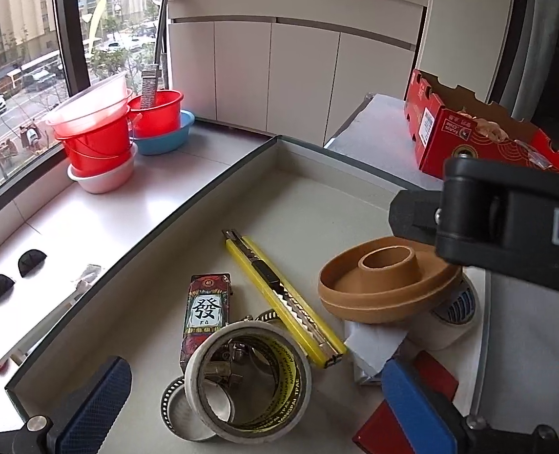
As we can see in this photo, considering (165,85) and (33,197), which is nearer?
(33,197)

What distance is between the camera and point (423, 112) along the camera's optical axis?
13.62 inches

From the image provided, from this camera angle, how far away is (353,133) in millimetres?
378

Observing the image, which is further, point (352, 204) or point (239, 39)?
point (239, 39)

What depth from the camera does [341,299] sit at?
0.449 ft

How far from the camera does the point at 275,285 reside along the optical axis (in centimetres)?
16.1

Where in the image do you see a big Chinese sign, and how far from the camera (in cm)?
(206,314), 14.4 cm

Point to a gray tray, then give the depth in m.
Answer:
[302, 194], 0.258 m

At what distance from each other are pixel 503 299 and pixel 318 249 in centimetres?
17.1

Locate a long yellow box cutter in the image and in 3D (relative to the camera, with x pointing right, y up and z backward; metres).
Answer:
(281, 299), at (0.001, -0.038, -0.154)

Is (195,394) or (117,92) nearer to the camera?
(195,394)

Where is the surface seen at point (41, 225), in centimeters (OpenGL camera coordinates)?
(-95.5, 4.6, -94.1)

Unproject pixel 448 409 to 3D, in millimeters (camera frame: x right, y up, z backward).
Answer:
(51, -50, -65)

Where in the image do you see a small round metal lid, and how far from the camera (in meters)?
(181,412), 0.112 meters

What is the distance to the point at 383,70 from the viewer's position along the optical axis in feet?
3.18

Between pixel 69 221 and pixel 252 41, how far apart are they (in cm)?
104.7

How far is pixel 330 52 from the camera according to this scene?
1013mm

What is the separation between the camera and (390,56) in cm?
92.0

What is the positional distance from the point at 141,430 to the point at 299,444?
79 millimetres

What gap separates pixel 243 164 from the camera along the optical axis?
0.23 m

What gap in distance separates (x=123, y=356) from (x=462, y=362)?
7.90 inches
